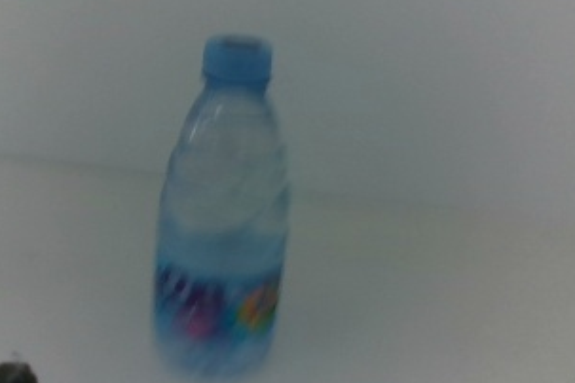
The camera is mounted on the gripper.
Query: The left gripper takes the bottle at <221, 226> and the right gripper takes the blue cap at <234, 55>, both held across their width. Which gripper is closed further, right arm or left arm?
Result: right arm
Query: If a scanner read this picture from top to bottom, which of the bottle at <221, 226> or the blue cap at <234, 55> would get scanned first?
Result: the blue cap
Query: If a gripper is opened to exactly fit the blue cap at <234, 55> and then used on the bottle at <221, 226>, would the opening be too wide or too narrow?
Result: too narrow
